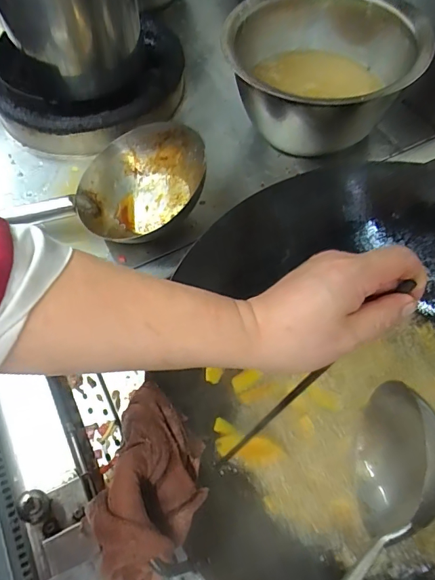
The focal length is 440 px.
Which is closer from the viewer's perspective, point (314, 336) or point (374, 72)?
point (314, 336)

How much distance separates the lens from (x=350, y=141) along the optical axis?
2.360 feet

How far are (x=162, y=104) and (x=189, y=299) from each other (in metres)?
0.600

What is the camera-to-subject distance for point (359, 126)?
68.4 cm

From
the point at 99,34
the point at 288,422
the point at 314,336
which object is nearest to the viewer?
the point at 314,336

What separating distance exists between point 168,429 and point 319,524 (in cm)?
18.6

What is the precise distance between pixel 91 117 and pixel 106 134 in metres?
0.036

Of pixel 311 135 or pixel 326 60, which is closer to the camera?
pixel 311 135

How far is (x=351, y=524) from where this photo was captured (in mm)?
433

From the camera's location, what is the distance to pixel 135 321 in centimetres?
28.1

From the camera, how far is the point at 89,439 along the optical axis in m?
0.556

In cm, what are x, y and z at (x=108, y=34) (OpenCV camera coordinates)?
(-21.8, -51.0, 87.3)

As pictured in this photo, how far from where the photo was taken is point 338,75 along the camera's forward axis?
792mm

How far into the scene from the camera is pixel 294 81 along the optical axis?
0.795m

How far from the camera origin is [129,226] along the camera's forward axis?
26.41 inches

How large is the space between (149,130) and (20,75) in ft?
0.926

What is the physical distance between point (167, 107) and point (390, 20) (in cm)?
39.6

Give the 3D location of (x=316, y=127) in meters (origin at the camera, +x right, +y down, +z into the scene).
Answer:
(0.152, -0.248, 0.679)

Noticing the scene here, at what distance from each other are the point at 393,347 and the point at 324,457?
0.160m

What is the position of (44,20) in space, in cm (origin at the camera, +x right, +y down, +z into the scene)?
(-31.6, -49.1, 79.3)

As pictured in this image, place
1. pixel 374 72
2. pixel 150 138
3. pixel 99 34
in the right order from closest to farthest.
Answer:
1. pixel 150 138
2. pixel 374 72
3. pixel 99 34

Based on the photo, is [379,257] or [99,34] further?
[99,34]

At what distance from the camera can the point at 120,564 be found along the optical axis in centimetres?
30.8
